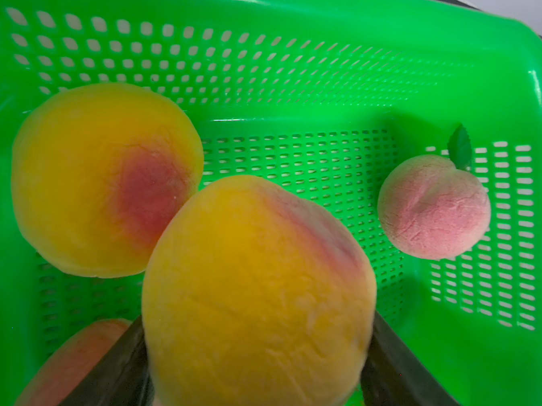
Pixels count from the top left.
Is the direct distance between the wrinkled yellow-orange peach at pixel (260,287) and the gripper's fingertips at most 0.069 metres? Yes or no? Yes.
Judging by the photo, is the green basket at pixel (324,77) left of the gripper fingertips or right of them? Right.
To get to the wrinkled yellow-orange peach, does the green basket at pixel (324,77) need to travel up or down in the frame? Down.
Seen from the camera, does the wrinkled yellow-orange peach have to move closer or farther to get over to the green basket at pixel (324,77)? Farther.
